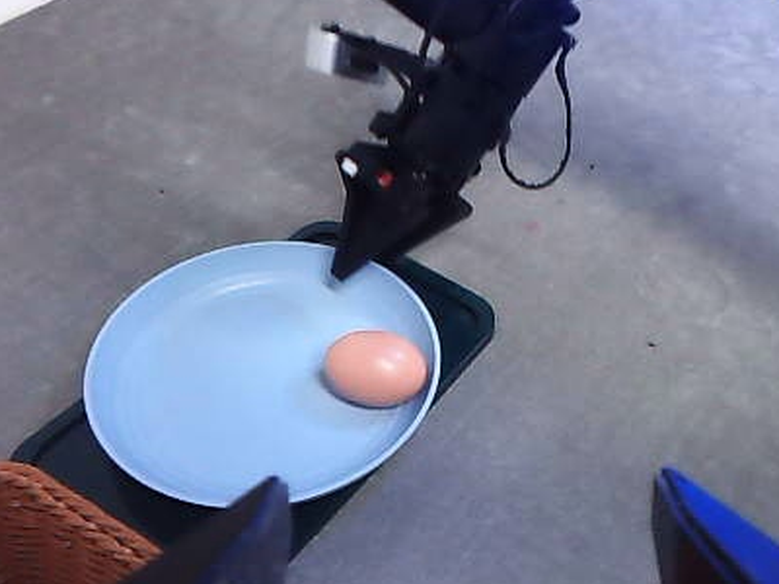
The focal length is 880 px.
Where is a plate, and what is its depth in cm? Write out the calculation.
Location: (207, 396)
Endpoints: (83, 382), (437, 363)
Size in the image = √((437 - 83)² + (382 - 363)²) = 355 px
True size ≈ 20.1 cm
Distance = focal length · true size / size in the image = 880 · 20.1 / 355 = 49.8 cm
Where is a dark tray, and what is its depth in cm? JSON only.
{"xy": [63, 448], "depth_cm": 50.3}
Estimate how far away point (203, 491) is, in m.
0.478
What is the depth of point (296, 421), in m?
0.521
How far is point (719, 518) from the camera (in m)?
0.109
